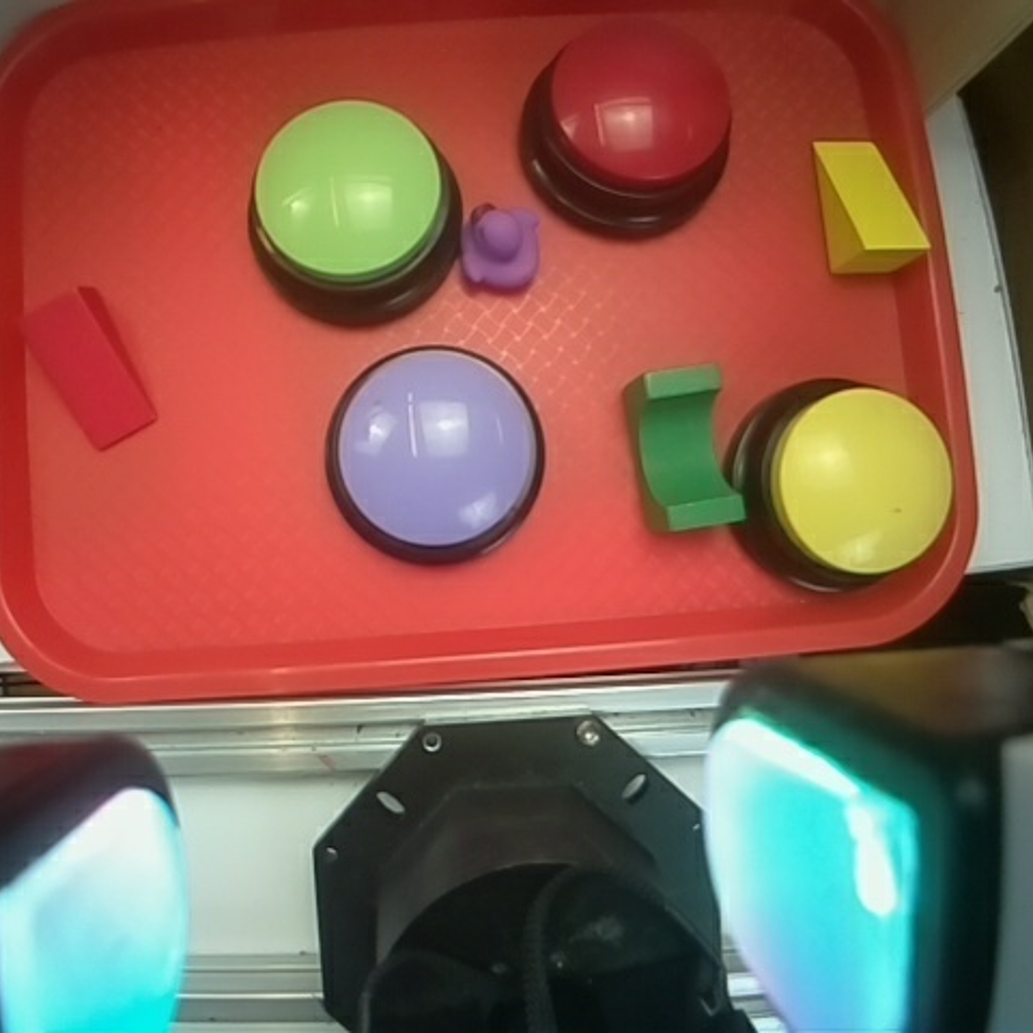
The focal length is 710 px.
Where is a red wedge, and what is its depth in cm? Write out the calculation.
Position in the image: (89, 366)
Opposite edges: (54, 300), (123, 439)
Size in the image = √((123 − 54)² + (439 − 300)²) = 155 px
Physical size ≈ 6.7 cm
Depth = focal length × physical size ÷ size in the image = 710 × 6.7 ÷ 155 = 30.7 cm
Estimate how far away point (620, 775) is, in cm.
27.7
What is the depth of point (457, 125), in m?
0.314
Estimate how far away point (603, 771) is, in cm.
27.7
